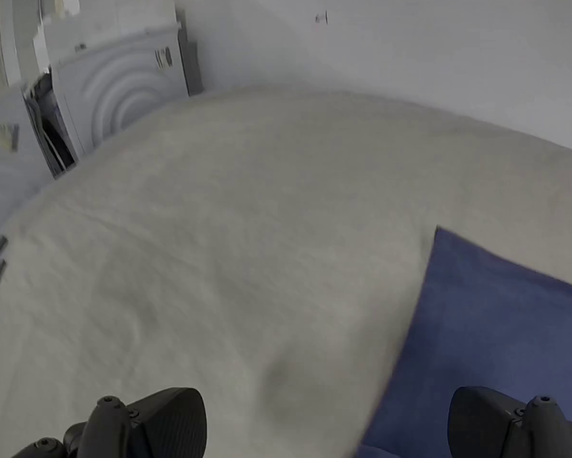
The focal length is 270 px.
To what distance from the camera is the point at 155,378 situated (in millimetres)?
170

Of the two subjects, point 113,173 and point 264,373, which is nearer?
point 264,373

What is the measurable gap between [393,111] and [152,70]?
914 millimetres

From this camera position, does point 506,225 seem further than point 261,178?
No

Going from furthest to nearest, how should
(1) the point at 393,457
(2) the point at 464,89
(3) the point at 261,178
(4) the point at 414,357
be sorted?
1. (2) the point at 464,89
2. (3) the point at 261,178
3. (4) the point at 414,357
4. (1) the point at 393,457

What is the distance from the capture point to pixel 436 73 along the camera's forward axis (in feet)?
2.20

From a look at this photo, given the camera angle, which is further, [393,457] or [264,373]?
[264,373]

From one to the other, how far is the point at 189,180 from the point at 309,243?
232 millimetres

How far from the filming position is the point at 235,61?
40.32 inches

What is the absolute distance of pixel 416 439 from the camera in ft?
0.37

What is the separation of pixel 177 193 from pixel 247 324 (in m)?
0.24

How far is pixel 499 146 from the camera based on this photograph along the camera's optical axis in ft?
1.39

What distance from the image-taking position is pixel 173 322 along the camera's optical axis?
206mm

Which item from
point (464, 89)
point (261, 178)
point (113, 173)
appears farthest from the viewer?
point (464, 89)

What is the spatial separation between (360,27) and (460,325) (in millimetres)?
918

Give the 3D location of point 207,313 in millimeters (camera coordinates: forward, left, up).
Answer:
(209, 65, -66)

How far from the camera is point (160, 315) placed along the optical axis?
0.21 metres

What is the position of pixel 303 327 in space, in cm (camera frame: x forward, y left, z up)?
(18.7, -1.2, -7.1)

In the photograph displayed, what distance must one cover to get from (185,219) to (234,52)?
1011 mm

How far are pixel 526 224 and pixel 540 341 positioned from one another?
0.17 metres

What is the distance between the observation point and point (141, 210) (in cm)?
34.8

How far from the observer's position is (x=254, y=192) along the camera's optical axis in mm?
334

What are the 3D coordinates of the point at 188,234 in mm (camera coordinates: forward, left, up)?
(289, 107, -4)
